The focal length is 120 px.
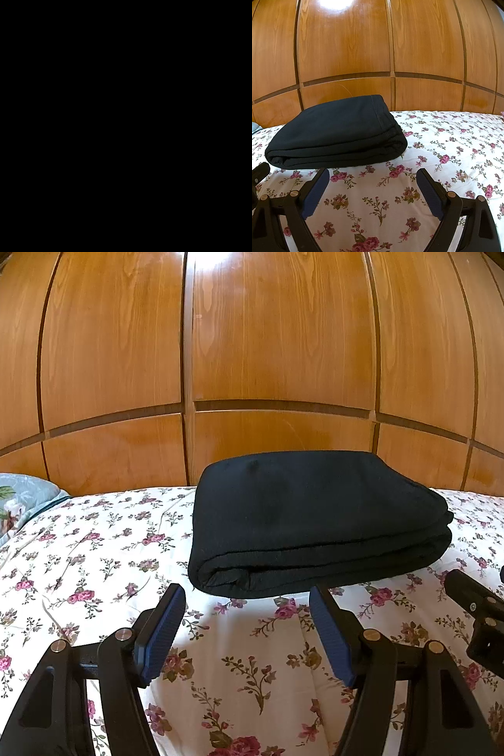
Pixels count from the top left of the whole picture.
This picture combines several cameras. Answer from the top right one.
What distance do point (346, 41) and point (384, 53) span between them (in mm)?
153

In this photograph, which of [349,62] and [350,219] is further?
[349,62]

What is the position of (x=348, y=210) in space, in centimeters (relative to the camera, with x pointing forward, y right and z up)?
(11.8, -3.6, -10.5)

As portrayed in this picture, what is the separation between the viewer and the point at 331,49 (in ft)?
1.193

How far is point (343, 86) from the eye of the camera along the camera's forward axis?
431 millimetres

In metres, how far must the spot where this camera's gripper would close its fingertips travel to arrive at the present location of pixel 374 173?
0.064

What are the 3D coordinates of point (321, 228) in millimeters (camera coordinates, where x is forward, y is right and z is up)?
(88, -65, -120)

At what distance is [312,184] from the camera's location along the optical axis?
73 mm

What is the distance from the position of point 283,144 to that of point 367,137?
0.168m

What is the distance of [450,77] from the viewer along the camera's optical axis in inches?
17.60

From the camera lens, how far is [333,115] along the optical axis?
27.1 centimetres

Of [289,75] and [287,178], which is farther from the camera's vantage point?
[289,75]

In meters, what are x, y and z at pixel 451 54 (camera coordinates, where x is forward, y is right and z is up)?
(0.400, 0.344, 0.339)

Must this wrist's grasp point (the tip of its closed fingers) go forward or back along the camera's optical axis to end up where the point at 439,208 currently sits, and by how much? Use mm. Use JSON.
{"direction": "back", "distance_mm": 69}

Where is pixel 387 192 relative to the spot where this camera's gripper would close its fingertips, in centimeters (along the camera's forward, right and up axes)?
(2.0, 1.9, -4.5)

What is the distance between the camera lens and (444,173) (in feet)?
0.548

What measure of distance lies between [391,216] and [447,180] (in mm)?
106

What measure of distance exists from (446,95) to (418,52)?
0.236 metres

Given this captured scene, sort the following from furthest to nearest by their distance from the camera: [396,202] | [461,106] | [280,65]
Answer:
1. [461,106]
2. [280,65]
3. [396,202]

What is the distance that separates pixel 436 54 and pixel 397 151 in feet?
1.522

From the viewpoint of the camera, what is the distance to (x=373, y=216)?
0.366ft

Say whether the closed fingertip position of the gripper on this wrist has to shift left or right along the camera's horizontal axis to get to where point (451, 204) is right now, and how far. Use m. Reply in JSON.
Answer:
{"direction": "right", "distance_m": 0.054}

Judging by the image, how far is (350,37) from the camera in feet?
1.159

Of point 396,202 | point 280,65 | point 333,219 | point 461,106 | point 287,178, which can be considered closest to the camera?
point 333,219

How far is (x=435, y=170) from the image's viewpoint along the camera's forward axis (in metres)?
0.176

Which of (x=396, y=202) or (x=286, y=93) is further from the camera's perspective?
(x=286, y=93)

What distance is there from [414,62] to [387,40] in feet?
0.448
